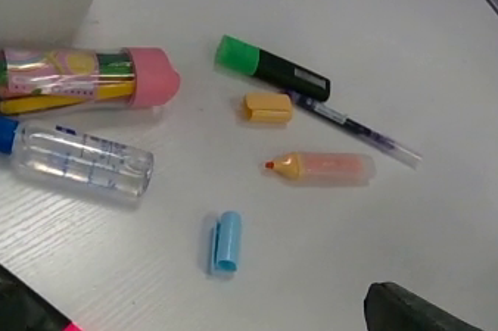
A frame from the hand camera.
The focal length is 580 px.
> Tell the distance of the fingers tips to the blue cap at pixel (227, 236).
Around 0.255 m.
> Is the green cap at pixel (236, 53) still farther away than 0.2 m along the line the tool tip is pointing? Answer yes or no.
Yes.
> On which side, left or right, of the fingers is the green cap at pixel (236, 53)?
Right.
